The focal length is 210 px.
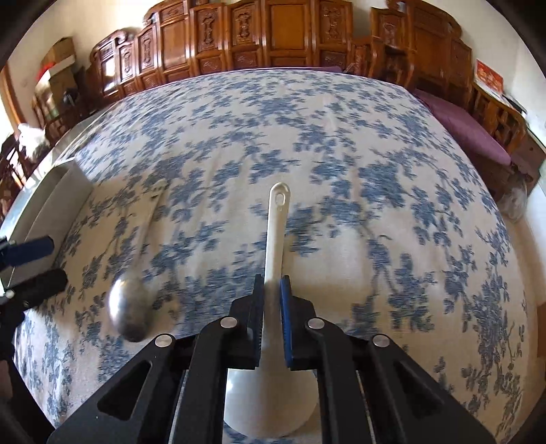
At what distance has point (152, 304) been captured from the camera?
127 millimetres

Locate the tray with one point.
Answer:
(51, 202)

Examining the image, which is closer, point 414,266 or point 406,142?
point 414,266

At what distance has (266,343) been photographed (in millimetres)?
110

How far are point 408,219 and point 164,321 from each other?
0.21m

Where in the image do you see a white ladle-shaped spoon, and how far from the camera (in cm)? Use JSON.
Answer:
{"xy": [276, 236], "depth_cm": 13.5}

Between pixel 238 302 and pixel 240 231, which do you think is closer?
pixel 238 302

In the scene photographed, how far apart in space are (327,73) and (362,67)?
31.1 cm

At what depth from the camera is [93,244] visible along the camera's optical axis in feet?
0.53

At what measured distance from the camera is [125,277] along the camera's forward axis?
0.458 ft

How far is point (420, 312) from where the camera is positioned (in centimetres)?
11.0

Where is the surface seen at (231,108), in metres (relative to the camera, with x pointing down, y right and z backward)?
(-0.198, -0.066, -0.296)

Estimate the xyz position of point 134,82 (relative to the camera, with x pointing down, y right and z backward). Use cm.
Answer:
(-108.5, -100.4, -100.0)

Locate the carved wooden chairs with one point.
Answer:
(280,34)

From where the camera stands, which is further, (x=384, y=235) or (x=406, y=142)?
(x=406, y=142)

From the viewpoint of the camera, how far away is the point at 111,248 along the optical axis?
157 mm

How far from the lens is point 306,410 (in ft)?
0.29

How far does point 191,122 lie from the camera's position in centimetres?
27.9

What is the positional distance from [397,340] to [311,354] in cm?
7.8

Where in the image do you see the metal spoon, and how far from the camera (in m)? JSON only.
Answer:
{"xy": [131, 307], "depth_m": 0.125}

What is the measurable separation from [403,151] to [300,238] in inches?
7.43
